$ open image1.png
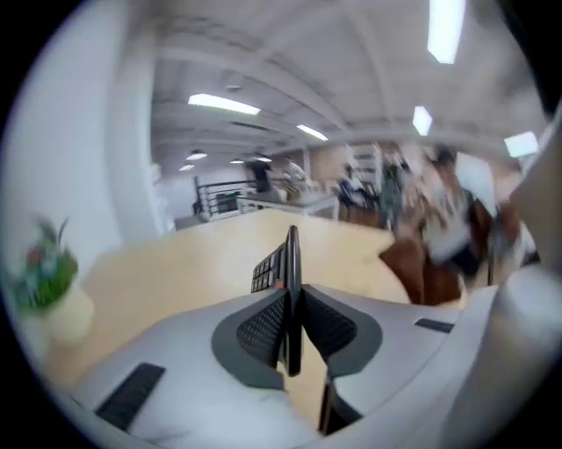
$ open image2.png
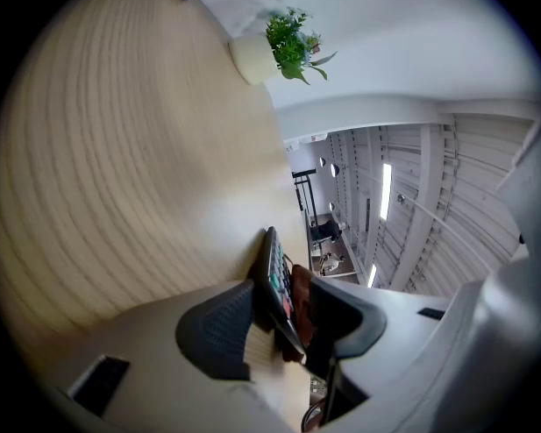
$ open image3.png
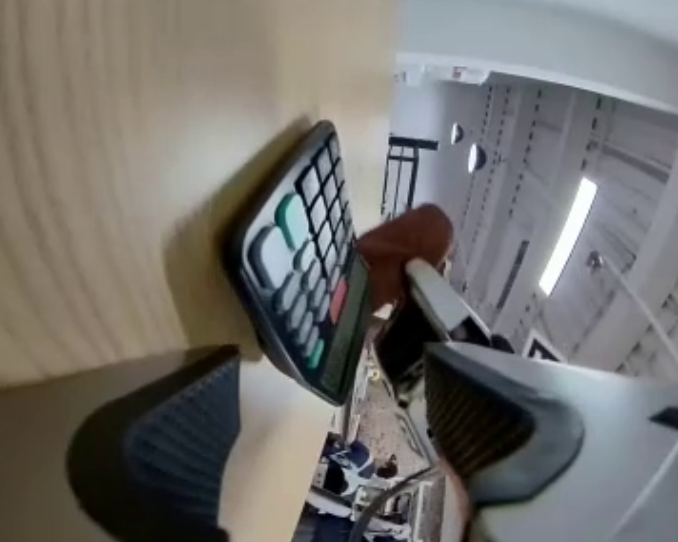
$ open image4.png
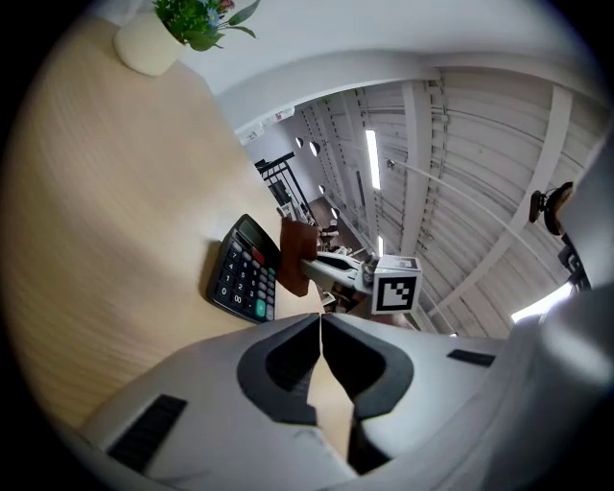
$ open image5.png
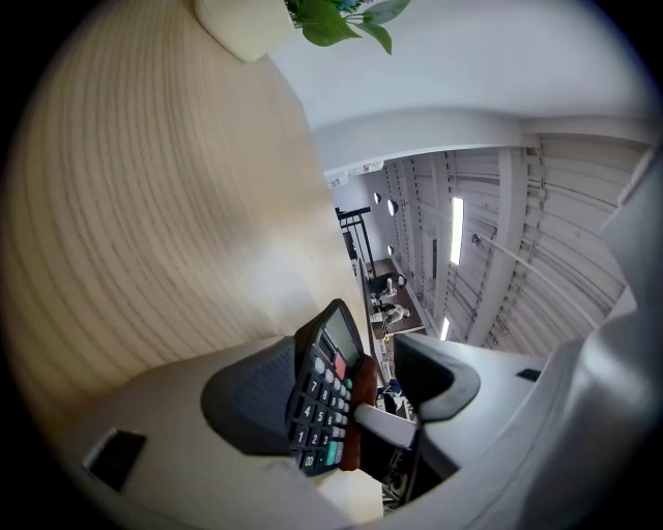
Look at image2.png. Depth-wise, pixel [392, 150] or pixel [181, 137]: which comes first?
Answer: pixel [181, 137]
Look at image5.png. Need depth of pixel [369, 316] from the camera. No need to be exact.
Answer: 113 centimeters
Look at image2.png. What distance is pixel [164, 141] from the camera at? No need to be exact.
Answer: 6 centimeters
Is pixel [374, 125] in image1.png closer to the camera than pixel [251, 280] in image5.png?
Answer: no
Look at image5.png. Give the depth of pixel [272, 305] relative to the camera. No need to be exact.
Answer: 11 centimeters
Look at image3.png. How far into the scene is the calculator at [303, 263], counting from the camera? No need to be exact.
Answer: 12 centimeters
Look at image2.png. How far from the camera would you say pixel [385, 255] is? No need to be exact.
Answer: 322 centimeters
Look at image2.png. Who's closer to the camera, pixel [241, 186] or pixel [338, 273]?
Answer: pixel [241, 186]
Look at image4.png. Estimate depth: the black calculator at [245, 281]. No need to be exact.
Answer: 19 centimeters
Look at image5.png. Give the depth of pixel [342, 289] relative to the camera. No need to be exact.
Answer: 40 centimeters
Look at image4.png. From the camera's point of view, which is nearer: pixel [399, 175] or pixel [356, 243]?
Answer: pixel [399, 175]
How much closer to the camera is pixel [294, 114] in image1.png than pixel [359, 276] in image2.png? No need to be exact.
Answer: 61 centimeters
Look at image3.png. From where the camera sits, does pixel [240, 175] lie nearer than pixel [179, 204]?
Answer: no
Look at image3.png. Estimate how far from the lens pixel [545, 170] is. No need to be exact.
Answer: 343 centimeters
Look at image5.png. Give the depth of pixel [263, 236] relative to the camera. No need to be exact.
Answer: 12 centimeters
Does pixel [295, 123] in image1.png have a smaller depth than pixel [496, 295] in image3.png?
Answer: yes
